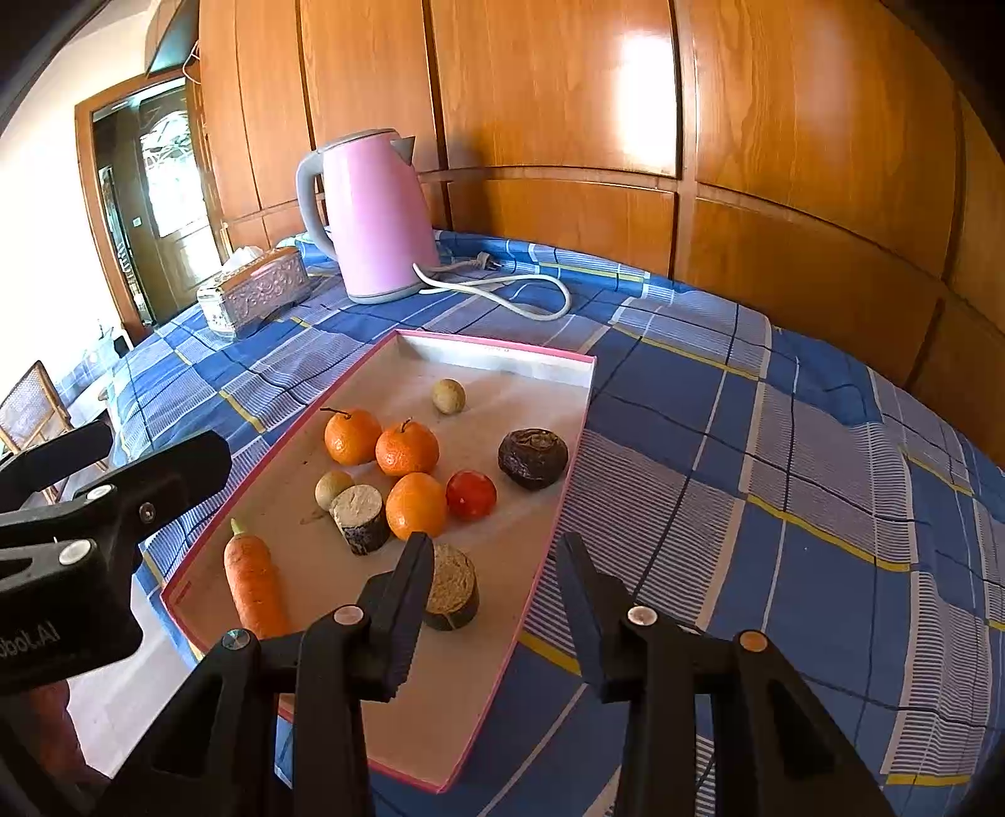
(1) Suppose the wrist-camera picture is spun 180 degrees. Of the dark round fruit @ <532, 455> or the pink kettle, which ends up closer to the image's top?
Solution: The dark round fruit
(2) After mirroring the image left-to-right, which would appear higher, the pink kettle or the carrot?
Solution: The pink kettle
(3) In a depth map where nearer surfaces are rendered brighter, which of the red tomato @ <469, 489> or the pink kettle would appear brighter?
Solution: The red tomato
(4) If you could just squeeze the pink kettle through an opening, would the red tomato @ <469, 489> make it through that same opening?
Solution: Yes
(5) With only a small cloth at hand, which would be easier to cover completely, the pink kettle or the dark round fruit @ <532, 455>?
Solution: The dark round fruit
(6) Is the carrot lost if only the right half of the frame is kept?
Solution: Yes
